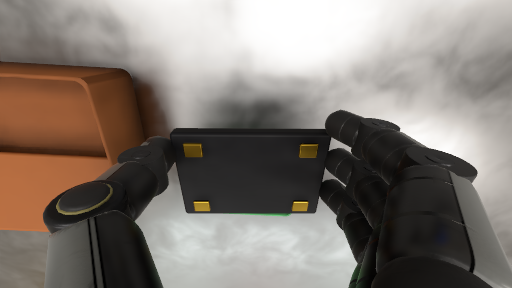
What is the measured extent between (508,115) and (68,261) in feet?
1.406

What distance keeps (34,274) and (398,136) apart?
66.7cm

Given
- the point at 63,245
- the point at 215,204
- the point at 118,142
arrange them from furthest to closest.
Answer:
the point at 118,142
the point at 215,204
the point at 63,245

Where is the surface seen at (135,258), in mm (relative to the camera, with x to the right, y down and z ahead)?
(-41, 39, 69)

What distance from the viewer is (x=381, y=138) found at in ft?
0.344

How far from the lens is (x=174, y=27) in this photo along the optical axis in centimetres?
21.4

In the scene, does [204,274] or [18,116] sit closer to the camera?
[18,116]

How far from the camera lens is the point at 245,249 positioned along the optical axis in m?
0.372

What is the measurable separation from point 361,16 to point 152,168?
0.791ft

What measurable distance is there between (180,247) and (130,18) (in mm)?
360

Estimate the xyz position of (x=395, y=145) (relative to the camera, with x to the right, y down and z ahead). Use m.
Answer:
(0.066, 0.001, 0.096)

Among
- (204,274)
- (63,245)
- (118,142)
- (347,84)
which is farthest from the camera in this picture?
(204,274)

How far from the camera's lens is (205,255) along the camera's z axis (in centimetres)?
38.1

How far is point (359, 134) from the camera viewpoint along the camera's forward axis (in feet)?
0.396

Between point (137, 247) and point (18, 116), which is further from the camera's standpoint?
point (18, 116)

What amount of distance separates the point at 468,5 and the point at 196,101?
304 mm

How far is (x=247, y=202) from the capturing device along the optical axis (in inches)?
6.96

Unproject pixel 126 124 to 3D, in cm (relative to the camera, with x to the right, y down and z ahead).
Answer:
(-14.7, -2.2, 22.8)

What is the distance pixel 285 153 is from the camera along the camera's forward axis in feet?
0.504

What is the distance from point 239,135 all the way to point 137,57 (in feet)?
0.565

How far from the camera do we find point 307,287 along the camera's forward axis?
1.392 ft

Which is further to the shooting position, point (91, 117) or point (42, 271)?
point (42, 271)

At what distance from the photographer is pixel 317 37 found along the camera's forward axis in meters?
0.217
